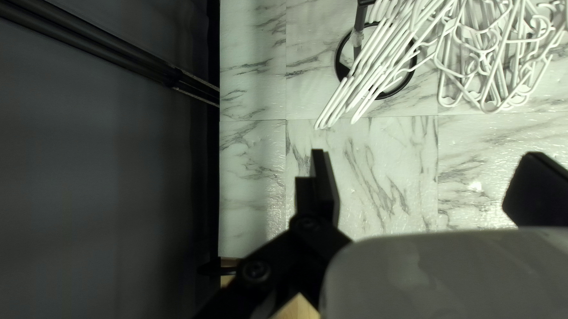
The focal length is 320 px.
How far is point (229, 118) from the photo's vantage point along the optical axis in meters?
0.74

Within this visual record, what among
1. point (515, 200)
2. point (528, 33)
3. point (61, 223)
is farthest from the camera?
point (528, 33)

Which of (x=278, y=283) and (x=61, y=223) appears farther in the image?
(x=61, y=223)

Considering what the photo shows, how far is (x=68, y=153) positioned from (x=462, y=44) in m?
0.72

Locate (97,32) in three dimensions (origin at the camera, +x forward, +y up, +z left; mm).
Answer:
(533, 223, 308)

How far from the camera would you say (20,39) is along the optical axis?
1.419ft

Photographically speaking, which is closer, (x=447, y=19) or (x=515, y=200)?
(x=515, y=200)

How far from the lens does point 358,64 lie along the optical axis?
68.0cm

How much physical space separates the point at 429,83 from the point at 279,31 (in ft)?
1.10

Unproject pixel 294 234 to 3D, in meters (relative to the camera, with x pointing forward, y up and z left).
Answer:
(0.105, -0.022, -0.003)

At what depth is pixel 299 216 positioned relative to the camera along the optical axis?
0.11 metres

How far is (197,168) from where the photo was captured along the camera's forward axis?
2.829 ft

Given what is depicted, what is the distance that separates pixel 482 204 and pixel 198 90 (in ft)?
2.36

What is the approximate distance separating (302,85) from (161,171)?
0.36 m

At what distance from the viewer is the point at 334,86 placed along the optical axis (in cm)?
68.9

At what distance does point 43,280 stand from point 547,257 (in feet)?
1.84

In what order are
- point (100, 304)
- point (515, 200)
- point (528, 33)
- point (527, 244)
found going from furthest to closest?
point (528, 33)
point (100, 304)
point (515, 200)
point (527, 244)

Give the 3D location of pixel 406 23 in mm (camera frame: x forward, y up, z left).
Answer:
(656, 293, -245)

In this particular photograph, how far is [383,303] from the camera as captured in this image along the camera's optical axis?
2.72 inches

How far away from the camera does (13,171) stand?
0.42m

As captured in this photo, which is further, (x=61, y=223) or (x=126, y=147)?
(x=126, y=147)

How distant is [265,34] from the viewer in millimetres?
724

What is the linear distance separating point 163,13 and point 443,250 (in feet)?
2.63
